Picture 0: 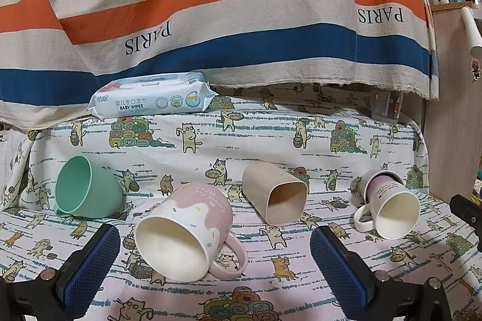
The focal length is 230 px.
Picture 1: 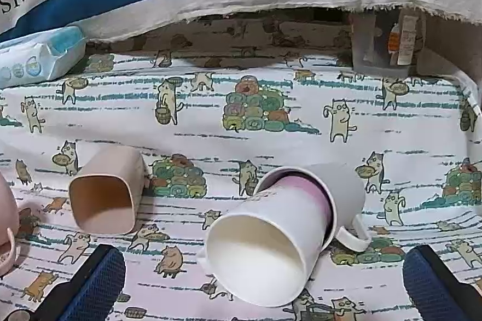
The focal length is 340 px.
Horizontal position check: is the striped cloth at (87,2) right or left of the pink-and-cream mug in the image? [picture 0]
left

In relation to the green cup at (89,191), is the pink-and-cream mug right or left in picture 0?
right

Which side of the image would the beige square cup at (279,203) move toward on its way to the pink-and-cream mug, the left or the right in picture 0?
left

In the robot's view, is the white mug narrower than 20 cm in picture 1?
yes

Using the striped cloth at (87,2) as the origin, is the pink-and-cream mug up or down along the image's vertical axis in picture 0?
down

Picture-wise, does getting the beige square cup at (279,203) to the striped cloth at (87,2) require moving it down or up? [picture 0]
up

